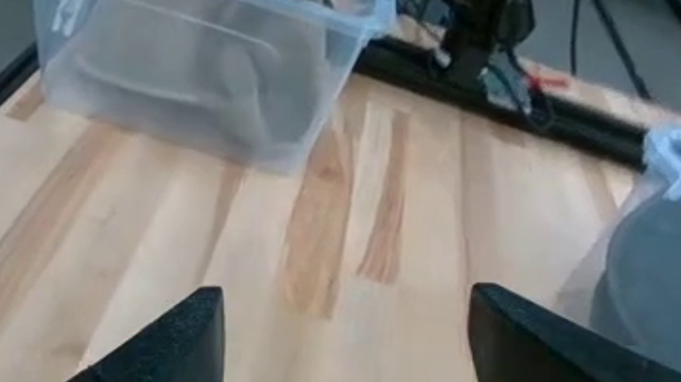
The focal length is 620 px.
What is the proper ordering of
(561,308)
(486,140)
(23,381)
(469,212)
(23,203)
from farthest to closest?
1. (486,140)
2. (469,212)
3. (561,308)
4. (23,203)
5. (23,381)

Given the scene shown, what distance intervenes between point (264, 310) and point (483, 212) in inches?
9.42

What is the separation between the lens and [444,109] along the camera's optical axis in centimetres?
66.4

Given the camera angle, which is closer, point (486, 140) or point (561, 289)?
point (561, 289)

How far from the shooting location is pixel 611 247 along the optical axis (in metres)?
0.449

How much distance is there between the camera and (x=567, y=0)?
13.120ft

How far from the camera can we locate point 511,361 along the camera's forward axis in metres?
0.097

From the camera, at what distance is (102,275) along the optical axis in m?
0.368

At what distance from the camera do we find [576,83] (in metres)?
0.823

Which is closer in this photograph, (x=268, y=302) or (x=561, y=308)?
(x=268, y=302)

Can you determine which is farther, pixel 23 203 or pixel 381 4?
pixel 381 4

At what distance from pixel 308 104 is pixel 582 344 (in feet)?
1.270

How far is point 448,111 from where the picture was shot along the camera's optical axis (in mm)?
663

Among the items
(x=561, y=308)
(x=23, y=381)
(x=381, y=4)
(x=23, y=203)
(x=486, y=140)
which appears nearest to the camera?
(x=23, y=381)

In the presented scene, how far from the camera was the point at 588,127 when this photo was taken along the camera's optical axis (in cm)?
70.6

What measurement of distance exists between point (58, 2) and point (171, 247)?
0.621ft

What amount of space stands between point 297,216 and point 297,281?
64 millimetres

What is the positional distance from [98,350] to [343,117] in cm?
33.1

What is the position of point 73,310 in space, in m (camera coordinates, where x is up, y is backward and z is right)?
(-0.069, -0.345, -0.154)

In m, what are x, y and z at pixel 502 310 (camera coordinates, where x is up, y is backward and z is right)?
(-0.019, -0.101, 0.026)

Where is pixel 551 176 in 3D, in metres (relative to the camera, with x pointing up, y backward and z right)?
(0.014, -0.631, 0.209)

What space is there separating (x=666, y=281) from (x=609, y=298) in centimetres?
5.4

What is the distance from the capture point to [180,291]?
1.246ft
